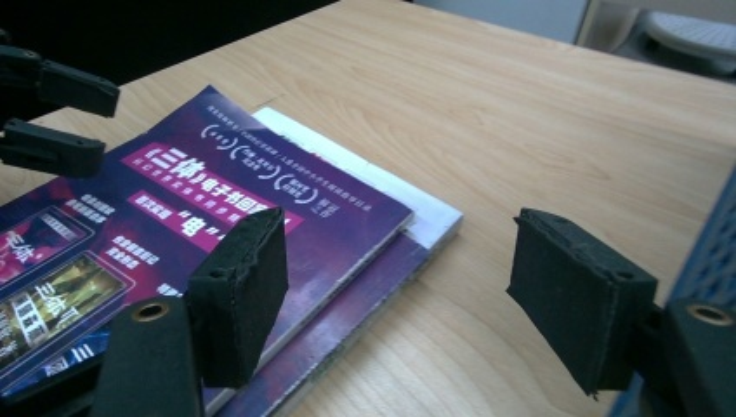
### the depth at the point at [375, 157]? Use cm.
28.1

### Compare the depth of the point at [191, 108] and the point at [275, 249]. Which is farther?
point at [191, 108]

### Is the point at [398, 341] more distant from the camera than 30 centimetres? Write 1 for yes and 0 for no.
0

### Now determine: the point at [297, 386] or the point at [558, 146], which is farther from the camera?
point at [558, 146]

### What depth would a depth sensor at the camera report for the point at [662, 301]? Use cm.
18.8

